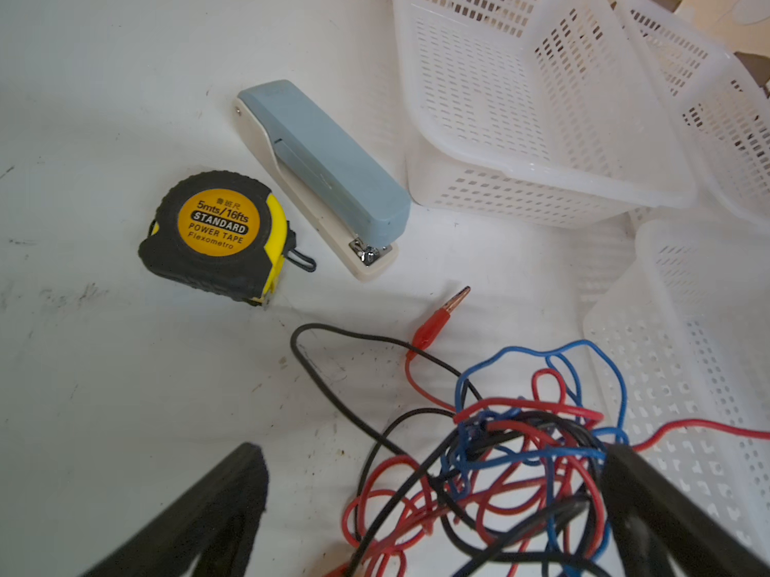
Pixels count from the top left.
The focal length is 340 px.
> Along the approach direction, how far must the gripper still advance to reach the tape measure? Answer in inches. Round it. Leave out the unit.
5
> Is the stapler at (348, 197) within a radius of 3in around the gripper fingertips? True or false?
false
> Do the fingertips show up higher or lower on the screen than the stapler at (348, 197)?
lower
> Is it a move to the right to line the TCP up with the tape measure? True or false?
false
